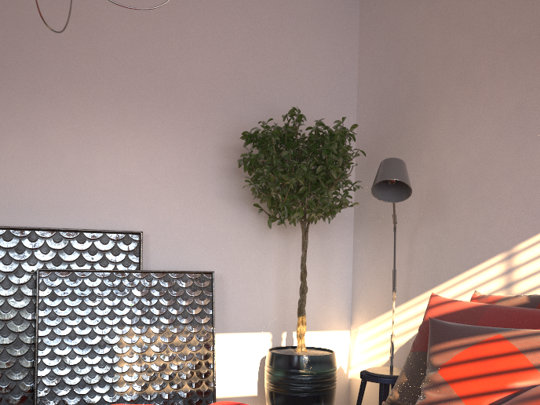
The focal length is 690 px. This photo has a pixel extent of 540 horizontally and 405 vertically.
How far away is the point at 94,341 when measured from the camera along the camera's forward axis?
3.85 m

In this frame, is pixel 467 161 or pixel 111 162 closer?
pixel 467 161

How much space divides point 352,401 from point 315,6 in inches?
106

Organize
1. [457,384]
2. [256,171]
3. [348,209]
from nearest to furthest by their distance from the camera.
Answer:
1. [457,384]
2. [256,171]
3. [348,209]

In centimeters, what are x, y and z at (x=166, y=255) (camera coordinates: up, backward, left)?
(-33, -426, 64)

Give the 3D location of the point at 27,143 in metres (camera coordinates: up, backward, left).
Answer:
(0.33, -3.97, 1.37)

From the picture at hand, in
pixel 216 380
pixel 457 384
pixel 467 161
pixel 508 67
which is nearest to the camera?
pixel 457 384

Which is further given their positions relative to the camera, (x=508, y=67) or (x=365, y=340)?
(x=365, y=340)

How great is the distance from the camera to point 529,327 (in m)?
2.65

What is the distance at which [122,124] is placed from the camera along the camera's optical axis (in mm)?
4196

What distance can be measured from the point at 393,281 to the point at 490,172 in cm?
80

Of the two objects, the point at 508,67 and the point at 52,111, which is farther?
the point at 52,111

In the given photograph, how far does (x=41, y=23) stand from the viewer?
4.04m

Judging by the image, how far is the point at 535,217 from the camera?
3281 millimetres

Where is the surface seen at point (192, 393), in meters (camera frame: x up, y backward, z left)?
(-1.12, -4.01, 0.45)

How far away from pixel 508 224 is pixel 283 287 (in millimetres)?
1634

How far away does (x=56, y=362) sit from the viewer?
3743mm

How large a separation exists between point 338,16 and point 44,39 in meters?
1.96

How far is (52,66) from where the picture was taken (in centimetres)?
405

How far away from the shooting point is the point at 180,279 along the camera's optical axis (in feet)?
13.5

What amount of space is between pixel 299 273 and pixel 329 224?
40cm

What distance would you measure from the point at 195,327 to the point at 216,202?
0.82 meters

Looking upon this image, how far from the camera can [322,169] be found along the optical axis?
4152 millimetres
